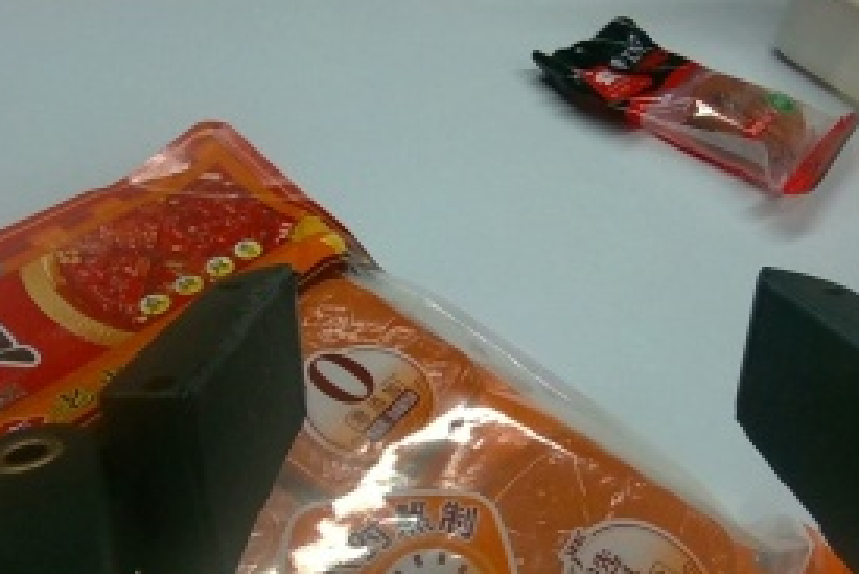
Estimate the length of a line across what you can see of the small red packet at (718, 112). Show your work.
Actual size ≈ 14.9 cm
Edge pixels: (567, 49), (833, 161)
Apparent size = √((833 - 567)² + (161 - 49)²) = 289 px
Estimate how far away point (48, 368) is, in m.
0.17
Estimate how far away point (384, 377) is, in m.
0.18
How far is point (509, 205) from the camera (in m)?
0.28
